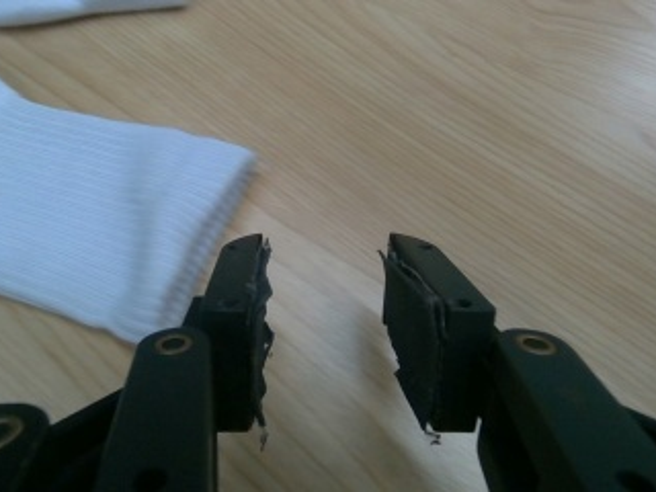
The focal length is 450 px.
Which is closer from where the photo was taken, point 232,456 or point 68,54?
point 232,456

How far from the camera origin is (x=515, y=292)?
0.136m

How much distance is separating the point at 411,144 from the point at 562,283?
65 mm

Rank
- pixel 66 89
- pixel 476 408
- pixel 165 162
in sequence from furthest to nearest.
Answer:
pixel 66 89 → pixel 165 162 → pixel 476 408

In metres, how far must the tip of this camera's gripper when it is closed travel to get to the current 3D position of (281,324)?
0.028

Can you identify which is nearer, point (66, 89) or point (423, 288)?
point (423, 288)

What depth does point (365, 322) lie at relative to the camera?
0.132m

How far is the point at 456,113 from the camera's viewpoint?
0.163 m

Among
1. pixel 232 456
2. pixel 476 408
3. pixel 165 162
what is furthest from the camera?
pixel 165 162

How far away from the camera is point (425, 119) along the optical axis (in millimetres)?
162

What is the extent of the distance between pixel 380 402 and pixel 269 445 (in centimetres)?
3.2

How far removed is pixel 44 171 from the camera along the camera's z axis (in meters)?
0.148

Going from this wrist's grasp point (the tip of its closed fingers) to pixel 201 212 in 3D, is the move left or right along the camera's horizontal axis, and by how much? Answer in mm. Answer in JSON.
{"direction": "left", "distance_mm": 37}

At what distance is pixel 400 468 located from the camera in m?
0.116

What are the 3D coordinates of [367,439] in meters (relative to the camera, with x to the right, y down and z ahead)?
(0.010, 0.051, 0.119)

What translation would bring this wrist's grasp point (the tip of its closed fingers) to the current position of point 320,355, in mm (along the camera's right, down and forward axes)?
(-1, 25, 15)

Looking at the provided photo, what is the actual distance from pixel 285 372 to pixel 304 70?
0.114 meters

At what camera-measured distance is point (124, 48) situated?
178 millimetres

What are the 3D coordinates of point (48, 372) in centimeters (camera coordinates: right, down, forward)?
(-8.3, 3.7, 12.5)

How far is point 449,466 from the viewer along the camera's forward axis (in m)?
0.117

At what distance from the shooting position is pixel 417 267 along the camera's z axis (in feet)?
0.283

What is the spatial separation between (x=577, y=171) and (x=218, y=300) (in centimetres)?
13.3

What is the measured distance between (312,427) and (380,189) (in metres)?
0.077

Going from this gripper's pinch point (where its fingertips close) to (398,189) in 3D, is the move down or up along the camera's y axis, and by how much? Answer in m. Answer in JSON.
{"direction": "up", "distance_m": 0.025}

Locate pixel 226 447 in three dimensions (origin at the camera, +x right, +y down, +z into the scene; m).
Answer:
(-0.027, 0.054, 0.117)

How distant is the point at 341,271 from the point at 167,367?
0.269 ft

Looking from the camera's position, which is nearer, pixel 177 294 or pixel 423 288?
pixel 423 288
